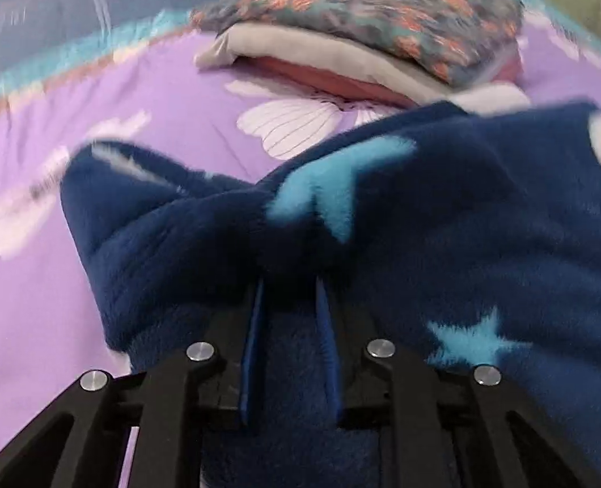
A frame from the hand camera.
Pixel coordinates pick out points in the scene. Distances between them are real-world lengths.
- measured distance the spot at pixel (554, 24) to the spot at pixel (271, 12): 62.4 centimetres
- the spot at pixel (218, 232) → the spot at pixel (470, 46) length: 20.1 centimetres
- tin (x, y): tin not found
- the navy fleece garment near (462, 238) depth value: 10.4 centimetres
